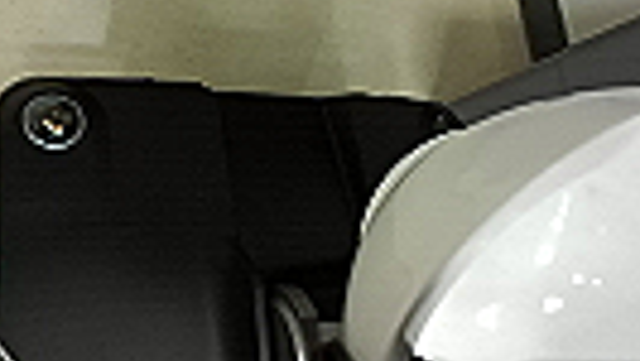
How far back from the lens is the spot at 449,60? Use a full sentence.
The spot at 449,60 sits 1.13 m from the camera.
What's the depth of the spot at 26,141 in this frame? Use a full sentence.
Looking through the camera, the spot at 26,141 is about 0.40 m away.
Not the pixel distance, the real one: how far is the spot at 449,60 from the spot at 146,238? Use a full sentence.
The spot at 449,60 and the spot at 146,238 sit about 0.94 m from each other.
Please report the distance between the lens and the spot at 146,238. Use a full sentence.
The estimated depth of the spot at 146,238 from the camera is 0.42 m.
